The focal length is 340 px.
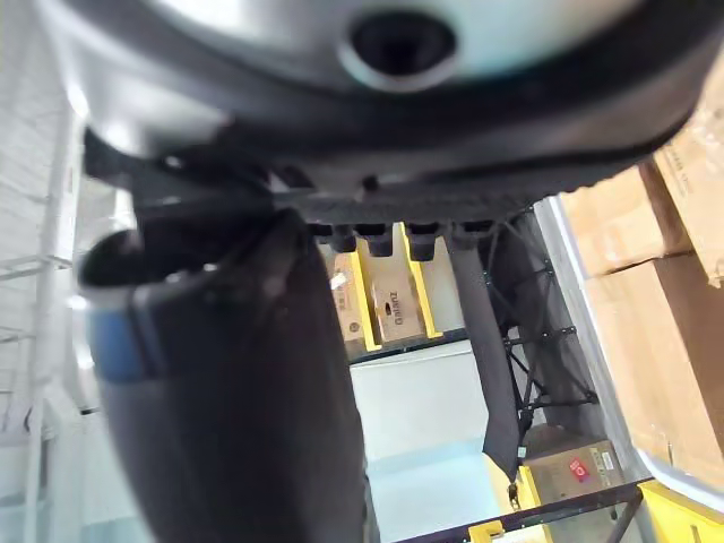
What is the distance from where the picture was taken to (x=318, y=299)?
6.9 cm

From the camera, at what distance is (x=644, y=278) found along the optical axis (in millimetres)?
408

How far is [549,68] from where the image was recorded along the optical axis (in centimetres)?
4.8

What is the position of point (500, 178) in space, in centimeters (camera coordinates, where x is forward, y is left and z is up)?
(6.0, -2.3, 1.8)

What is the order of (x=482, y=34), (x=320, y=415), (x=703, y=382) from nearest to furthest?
(x=482, y=34)
(x=320, y=415)
(x=703, y=382)

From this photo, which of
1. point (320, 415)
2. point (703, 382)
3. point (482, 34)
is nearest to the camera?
point (482, 34)

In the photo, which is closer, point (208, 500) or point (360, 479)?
point (208, 500)

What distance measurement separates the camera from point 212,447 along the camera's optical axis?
2.00 inches

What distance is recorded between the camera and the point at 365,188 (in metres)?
0.062

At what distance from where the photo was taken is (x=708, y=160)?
318mm

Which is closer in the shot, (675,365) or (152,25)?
(152,25)

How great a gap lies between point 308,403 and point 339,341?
0.016 meters

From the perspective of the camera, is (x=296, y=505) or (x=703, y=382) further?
(x=703, y=382)

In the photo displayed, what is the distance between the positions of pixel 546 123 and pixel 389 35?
27 mm

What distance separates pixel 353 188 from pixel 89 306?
4.3 cm

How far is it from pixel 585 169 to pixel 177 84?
0.067 metres

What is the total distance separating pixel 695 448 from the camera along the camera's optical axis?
0.387m

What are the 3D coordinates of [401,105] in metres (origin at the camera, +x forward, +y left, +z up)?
(0.052, -0.005, 0.026)

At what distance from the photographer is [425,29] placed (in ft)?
0.150

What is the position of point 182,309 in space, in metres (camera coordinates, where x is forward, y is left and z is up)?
(0.047, 0.025, -0.004)

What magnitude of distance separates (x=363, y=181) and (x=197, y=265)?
0.031 metres

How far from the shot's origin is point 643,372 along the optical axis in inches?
17.59

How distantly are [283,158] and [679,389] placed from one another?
1.716 ft
